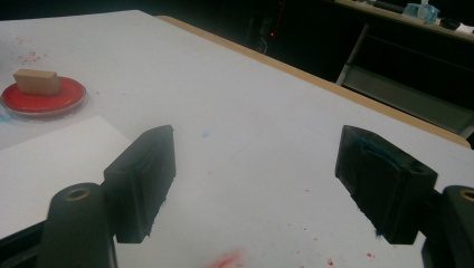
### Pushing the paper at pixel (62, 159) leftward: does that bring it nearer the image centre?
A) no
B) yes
A) no

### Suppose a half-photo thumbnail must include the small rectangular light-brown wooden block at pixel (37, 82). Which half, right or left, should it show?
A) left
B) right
A) left

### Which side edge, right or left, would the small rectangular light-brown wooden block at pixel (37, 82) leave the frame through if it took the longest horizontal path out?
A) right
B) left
A) right

